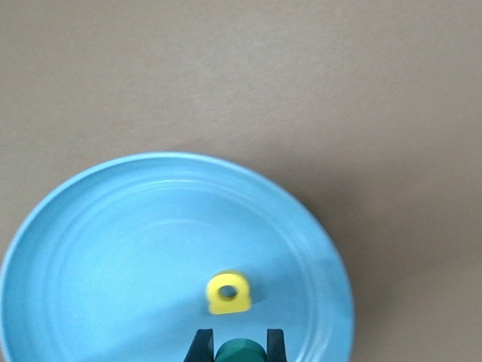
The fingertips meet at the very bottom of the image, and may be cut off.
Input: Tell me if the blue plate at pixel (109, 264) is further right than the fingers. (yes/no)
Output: No
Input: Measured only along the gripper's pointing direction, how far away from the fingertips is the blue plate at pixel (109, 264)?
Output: 4.8 centimetres
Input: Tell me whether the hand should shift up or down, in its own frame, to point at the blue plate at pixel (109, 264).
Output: Up
